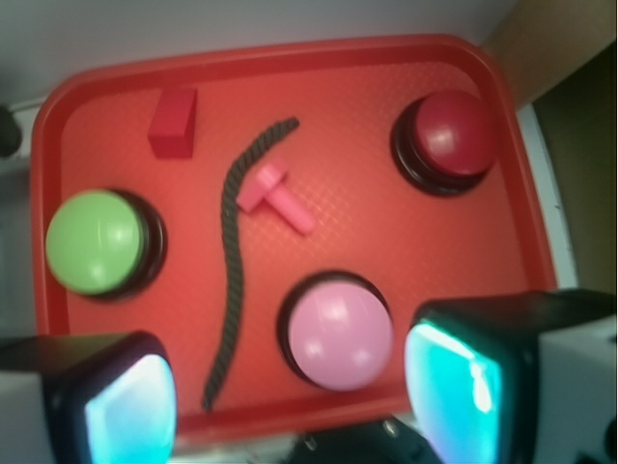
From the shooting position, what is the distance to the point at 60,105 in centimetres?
25.1

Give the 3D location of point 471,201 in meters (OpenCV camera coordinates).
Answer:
(0.152, -0.030, 0.266)

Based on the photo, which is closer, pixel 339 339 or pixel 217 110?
pixel 339 339

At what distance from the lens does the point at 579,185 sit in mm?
260

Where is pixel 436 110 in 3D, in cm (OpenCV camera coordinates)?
(11.0, -9.7, 23.9)

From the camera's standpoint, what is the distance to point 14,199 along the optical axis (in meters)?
0.251

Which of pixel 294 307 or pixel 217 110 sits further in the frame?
pixel 217 110

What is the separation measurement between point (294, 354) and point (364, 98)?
8.50 inches

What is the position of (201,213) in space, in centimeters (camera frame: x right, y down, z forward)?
(-7.3, -1.9, 25.3)

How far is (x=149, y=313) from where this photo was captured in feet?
0.792

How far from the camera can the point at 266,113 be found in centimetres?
26.6

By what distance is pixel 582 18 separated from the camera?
184mm

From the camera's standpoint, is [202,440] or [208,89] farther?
[208,89]

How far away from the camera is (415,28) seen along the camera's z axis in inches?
10.31

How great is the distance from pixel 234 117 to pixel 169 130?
0.056 metres

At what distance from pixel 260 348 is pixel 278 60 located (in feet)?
0.770

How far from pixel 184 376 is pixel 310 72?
0.882ft

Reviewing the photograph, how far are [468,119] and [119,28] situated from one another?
27.5cm

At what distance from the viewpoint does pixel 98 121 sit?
0.260m

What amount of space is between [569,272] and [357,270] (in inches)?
7.80

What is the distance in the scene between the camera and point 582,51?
19.7 centimetres
